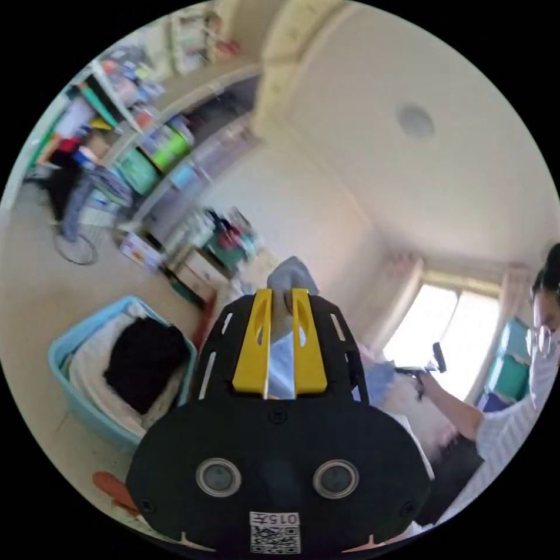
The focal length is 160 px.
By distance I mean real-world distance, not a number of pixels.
how far between the spot at pixel [371, 332] and the spot at pixel [193, 290]
Answer: Approx. 251 centimeters.
Work out how far the spot at pixel [346, 302] is from the spot at pixel [317, 334].
Answer: Approx. 303 centimeters.
Depth of the spot at pixel [193, 290] from the viewer?
Answer: Approx. 160 centimeters.
Distance of the spot at pixel [158, 238] relative to the spot at pixel [338, 206]?
Answer: Approx. 271 centimeters.
The spot at pixel [158, 238] or the spot at pixel [364, 224], farther from camera?
Answer: The spot at pixel [364, 224].
which one closer to camera, the spot at pixel [338, 206] or the spot at pixel [346, 302]?
Answer: The spot at pixel [338, 206].
How far off is the spot at pixel [371, 332] from whoever took this picture?
Answer: Approx. 224 centimeters.
